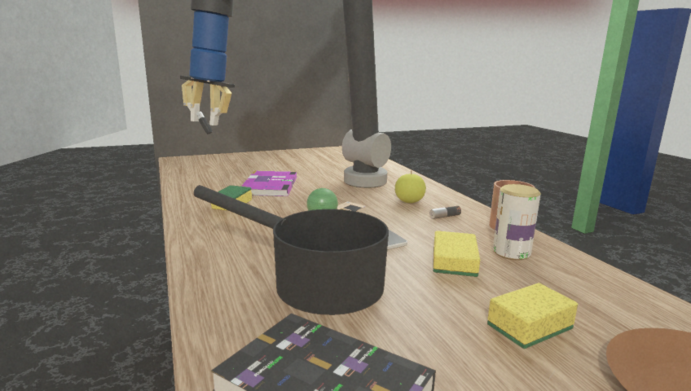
What is the Euclidean distance between the sponge at column 531, row 314 and the battery at column 445, row 212?
A. 44.2 cm B. 87.8 cm C. 174.7 cm
A. 44.2 cm
Depth to the sponge at column 531, row 314, please.
A. 103.2 cm B. 56.6 cm
B. 56.6 cm
Taking the ball at column 322, row 199 as the closer one, how much farther is the surface at column 355, row 145?
A. 25.6 cm B. 48.0 cm
A. 25.6 cm
How much distance separates the camera from the battery at column 445, row 212?
A. 417.1 cm B. 203.5 cm C. 99.3 cm D. 855.0 cm
C. 99.3 cm
